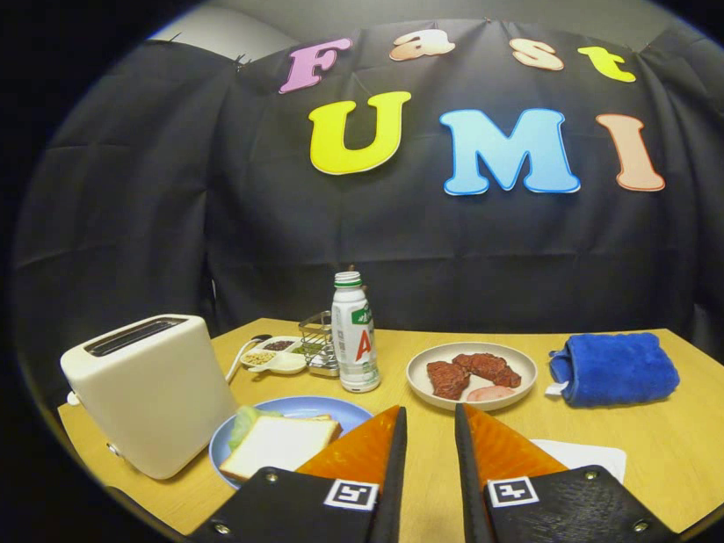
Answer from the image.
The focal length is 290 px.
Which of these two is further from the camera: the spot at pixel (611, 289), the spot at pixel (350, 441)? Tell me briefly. The spot at pixel (611, 289).
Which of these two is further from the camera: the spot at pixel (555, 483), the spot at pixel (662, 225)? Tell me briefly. The spot at pixel (662, 225).
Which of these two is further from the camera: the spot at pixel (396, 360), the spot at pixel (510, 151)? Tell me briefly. The spot at pixel (510, 151).
